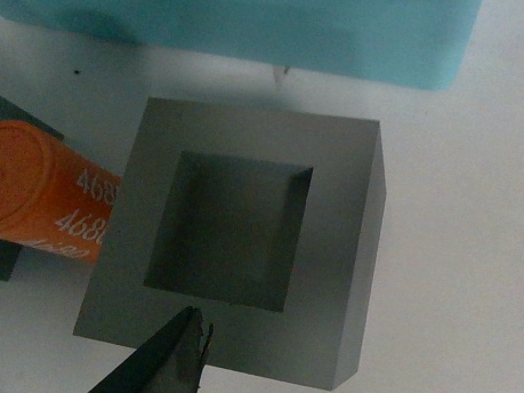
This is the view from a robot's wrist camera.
If the cylinder at pixel (33, 198) got shoved toward the square-hole block at pixel (347, 215), would it move to the right from the camera's view?
=> yes
To centre the square-hole block at pixel (347, 215) in the photo, should the square-hole block at pixel (347, 215) be slid left or right, as seen from the camera?
=> left
Which direction, right or left, would a camera pan that heads away from the cylinder at pixel (33, 198)?
=> right
